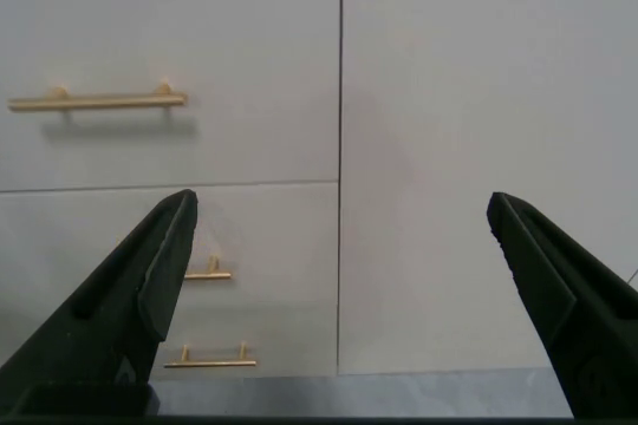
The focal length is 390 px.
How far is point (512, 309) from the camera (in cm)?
58.7
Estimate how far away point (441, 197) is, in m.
0.400
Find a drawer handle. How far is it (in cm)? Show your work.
Location: (57, 100)
Edge pixels: (8, 101), (185, 94)
Size in pixels = √((185 − 8)² + (101 − 94)²) = 177 px
Real size ≈ 13.4 cm
Depth = focal length × real size / size in pixels = 390 × 13.4 / 177 = 29.5 cm
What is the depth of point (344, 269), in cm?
48.5
